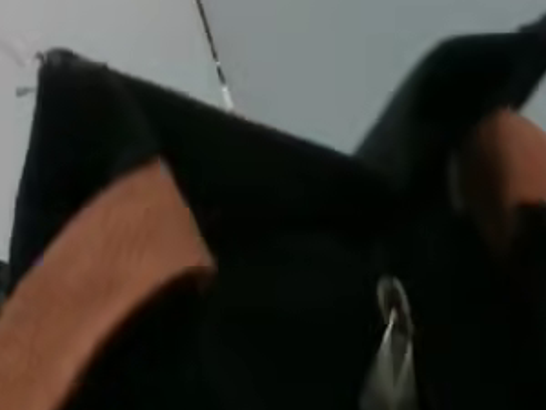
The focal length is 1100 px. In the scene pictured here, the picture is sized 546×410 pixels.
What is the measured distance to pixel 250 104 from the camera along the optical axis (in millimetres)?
920

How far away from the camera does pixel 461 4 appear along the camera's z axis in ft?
2.371

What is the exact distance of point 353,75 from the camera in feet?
2.674

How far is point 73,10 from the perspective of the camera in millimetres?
902

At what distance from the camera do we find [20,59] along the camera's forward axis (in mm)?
870

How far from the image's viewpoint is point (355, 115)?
32.33 inches

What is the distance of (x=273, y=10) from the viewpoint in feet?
2.865
